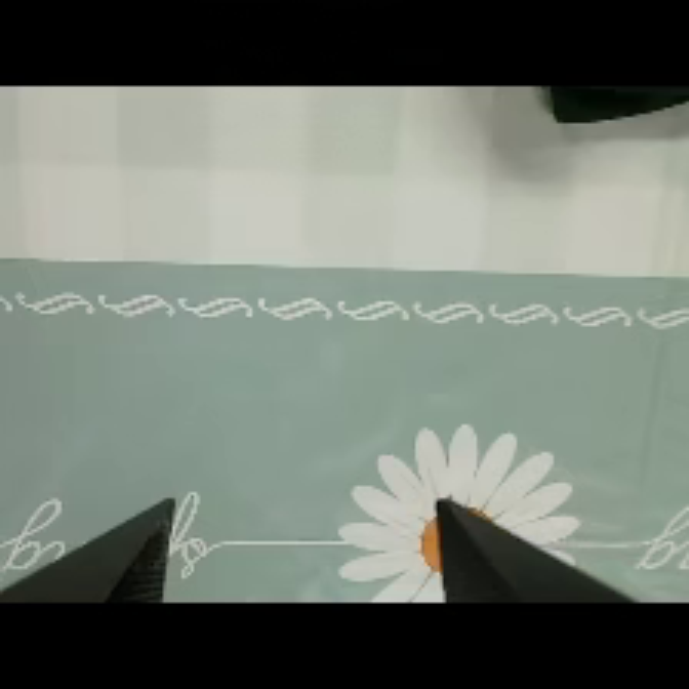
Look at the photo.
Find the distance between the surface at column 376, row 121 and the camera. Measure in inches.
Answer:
It's 12.0in away.
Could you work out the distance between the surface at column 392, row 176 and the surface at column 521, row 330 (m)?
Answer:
That's roughly 0.095m.
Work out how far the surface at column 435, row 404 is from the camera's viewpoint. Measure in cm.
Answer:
Approximately 34.1cm.
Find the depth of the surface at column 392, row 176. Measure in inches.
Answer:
About 12.3in.
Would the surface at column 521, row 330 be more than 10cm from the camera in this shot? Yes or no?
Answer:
Yes
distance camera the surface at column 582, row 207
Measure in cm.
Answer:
Somewhere near 32.0cm.
